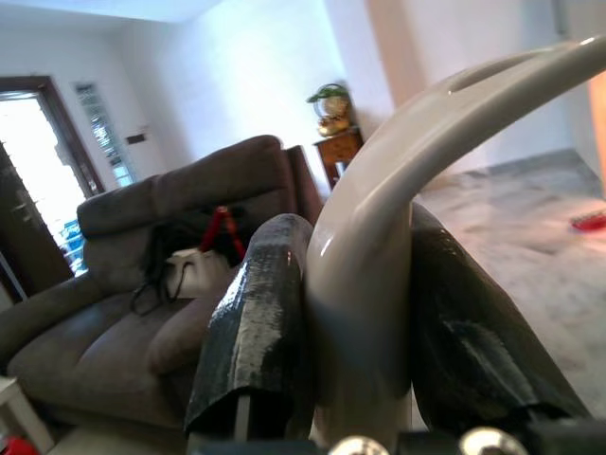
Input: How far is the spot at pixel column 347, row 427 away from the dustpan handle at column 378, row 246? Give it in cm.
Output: about 4 centimeters
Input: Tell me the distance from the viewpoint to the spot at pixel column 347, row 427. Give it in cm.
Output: about 7 centimeters
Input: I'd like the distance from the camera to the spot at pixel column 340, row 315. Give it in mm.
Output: about 66 millimeters
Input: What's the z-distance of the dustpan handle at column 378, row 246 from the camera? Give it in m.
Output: about 0.06 meters
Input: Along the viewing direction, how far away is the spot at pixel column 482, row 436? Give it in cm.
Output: about 7 centimeters
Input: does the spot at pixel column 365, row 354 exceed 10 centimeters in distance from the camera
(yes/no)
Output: no
